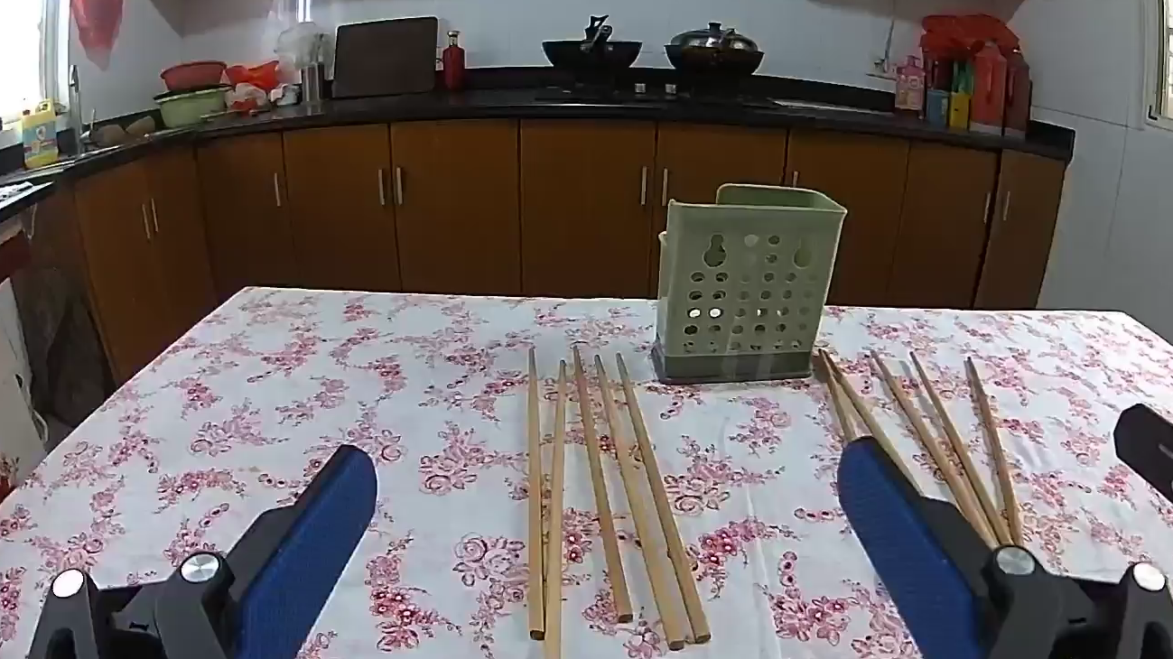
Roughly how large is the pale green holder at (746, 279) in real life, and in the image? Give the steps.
True span: about 15.3 cm
Edges: (742, 381), (756, 185)
Span in the image = sqrt((756 - 742)^2 + (381 - 185)^2) = 196 px
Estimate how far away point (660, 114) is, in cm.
143.3
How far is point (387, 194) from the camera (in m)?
1.495
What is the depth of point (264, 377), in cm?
38.0
